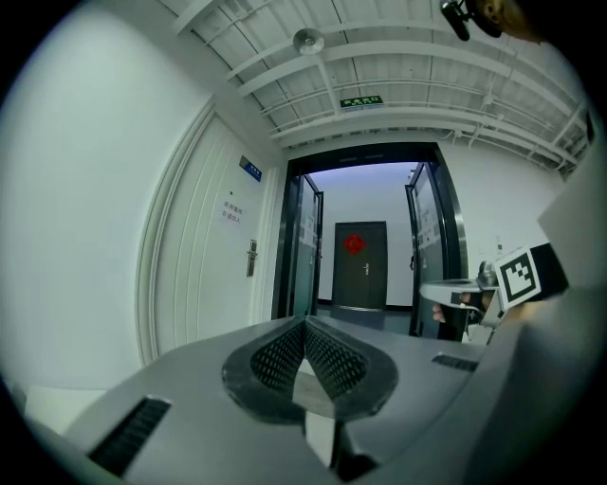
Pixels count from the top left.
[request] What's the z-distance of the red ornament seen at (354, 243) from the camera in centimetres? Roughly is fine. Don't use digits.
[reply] three hundred fifty-one centimetres
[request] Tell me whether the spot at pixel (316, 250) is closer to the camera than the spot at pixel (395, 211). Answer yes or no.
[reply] yes
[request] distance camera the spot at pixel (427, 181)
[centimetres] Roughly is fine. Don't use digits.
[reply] one hundred twenty-one centimetres
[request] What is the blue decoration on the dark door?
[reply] The decoration is red, not blue.
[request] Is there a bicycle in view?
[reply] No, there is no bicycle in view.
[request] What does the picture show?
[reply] A fisheye view over a gripper's dark textured fingers shows a white-walled room with a white door on the left and an open glass doorway leading to a dark door with a red decoration.
